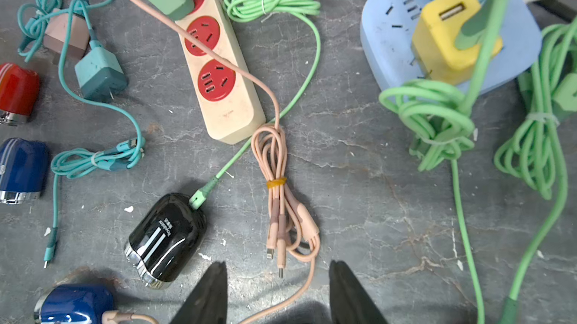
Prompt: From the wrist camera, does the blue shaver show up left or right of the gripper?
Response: left

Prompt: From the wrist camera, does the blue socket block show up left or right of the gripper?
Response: right

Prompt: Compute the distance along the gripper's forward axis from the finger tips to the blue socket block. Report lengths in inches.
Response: 5.3

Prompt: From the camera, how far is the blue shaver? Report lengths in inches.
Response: 8.9

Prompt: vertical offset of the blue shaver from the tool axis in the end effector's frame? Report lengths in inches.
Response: 6.1 down

